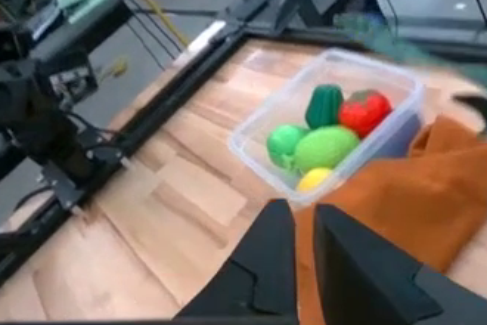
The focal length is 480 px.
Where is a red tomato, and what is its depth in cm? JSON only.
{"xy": [365, 108], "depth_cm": 48.7}
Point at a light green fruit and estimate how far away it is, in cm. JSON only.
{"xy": [284, 139], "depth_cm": 52.4}
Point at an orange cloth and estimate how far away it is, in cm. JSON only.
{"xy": [421, 197], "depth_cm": 37.8}
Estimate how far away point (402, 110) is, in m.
0.424
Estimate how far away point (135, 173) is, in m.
0.751
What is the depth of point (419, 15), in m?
2.160
